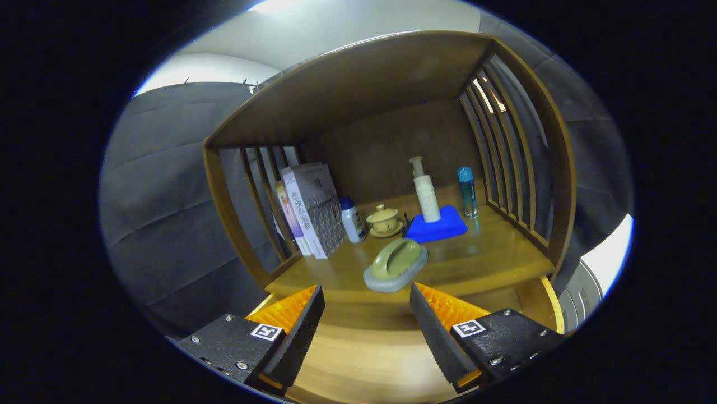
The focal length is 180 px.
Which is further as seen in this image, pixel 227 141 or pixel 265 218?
pixel 265 218

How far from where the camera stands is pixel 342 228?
514 mm

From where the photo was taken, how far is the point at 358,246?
44.2cm

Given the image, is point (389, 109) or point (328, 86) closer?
point (328, 86)

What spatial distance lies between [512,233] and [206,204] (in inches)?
43.93

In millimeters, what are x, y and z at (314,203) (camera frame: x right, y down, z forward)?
(-117, -16, 425)

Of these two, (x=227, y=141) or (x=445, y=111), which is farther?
(x=445, y=111)

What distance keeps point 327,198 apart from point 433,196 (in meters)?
0.27

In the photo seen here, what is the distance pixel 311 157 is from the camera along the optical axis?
566 millimetres

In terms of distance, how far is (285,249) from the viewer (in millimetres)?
423

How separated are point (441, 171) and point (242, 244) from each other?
523 millimetres

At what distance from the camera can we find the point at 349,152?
0.52m

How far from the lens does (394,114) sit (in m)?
0.45

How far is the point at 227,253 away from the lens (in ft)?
2.23

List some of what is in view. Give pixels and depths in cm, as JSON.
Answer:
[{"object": "table", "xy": [504, 252], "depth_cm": 22.8}]

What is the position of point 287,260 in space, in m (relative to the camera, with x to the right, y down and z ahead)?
(-0.189, 0.146, 0.413)

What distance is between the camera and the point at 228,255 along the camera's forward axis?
68.4 centimetres

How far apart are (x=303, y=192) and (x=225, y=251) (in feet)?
2.16
